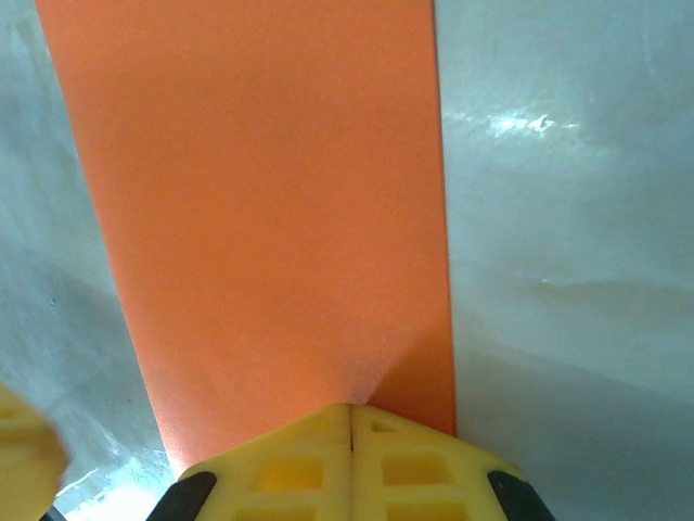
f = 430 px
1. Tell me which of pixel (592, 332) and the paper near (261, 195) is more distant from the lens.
the paper near (261, 195)
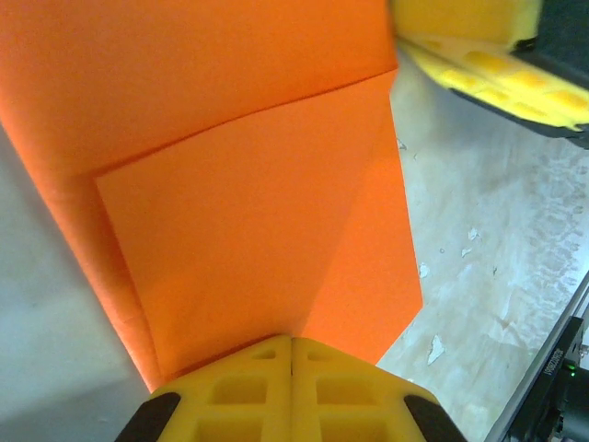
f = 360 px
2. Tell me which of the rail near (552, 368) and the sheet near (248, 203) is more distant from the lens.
the rail
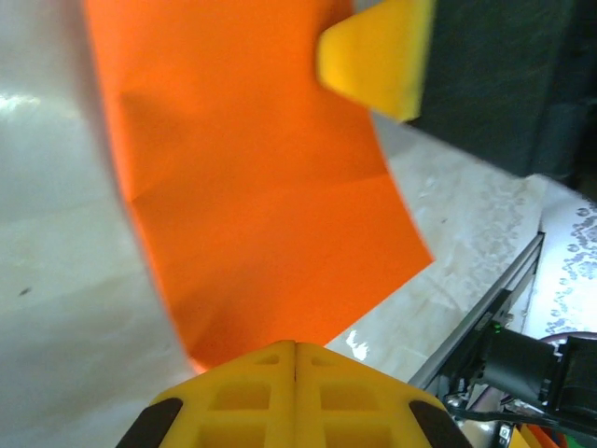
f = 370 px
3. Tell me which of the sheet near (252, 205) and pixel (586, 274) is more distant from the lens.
pixel (586, 274)
